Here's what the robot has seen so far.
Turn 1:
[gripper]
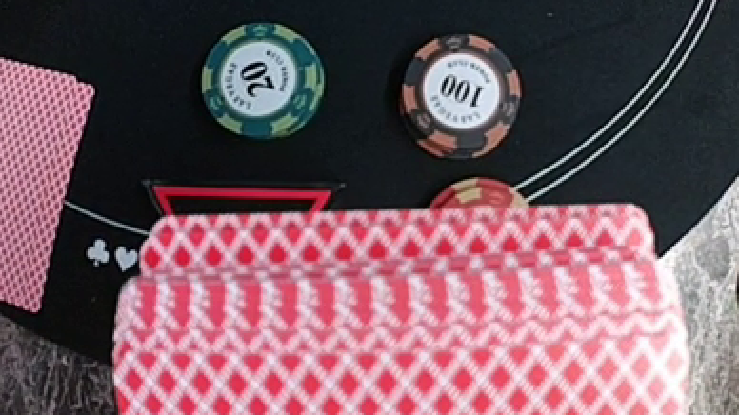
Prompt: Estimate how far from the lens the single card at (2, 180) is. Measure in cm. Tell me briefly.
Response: Close to 22.0 cm.

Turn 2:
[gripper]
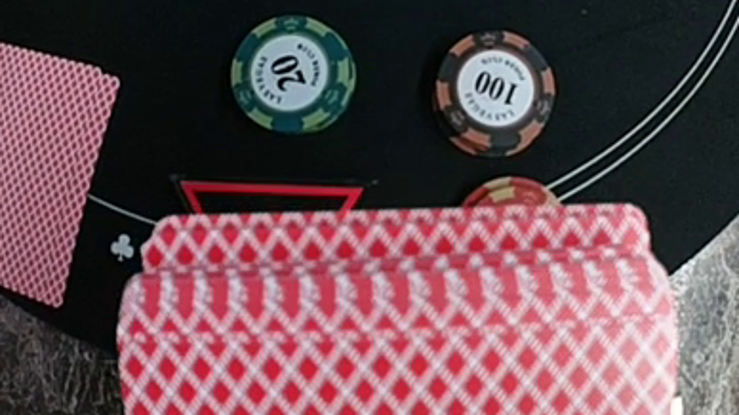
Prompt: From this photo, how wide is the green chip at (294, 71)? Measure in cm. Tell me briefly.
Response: Looks like 4.2 cm.

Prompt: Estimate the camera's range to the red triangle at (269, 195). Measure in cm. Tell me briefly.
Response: Roughly 21.7 cm.

